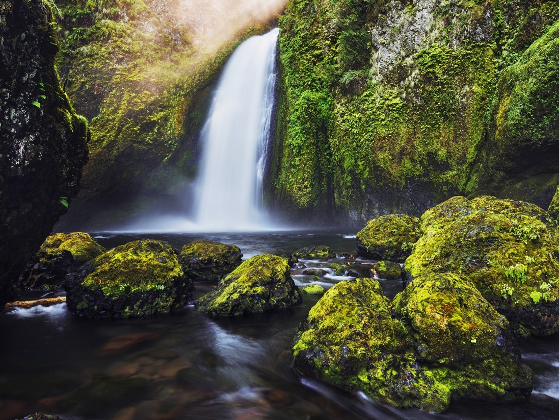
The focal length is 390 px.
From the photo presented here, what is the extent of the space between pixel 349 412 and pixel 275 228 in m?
18.2

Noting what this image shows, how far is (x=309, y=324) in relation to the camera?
4.25 meters

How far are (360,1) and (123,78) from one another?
42.0 feet

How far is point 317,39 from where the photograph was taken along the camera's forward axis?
61.5 feet

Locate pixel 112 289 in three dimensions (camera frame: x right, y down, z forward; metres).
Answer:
(-2.55, 1.25, 6.38)

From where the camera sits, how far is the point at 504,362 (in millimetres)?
3404

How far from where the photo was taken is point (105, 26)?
22.5 meters

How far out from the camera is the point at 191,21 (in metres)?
25.1

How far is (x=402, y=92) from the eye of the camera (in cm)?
1577

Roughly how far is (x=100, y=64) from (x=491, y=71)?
1900 cm

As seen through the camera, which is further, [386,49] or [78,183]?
[386,49]

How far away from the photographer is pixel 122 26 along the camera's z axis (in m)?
22.8

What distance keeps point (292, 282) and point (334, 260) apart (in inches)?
145

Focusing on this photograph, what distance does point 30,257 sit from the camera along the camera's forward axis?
228 inches

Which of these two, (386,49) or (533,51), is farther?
(386,49)

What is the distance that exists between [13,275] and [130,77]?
18542 mm

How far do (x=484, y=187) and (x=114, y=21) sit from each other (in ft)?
69.0

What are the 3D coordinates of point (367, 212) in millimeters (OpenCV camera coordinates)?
(4243, 115, 17910)

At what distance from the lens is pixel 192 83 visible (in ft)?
76.3

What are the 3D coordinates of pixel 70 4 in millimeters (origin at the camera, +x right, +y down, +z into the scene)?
(-10806, -10813, 22635)

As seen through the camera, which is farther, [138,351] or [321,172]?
[321,172]

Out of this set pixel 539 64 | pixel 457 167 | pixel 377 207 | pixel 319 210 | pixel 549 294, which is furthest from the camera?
pixel 319 210

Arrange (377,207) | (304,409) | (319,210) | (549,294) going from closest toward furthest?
(304,409)
(549,294)
(377,207)
(319,210)
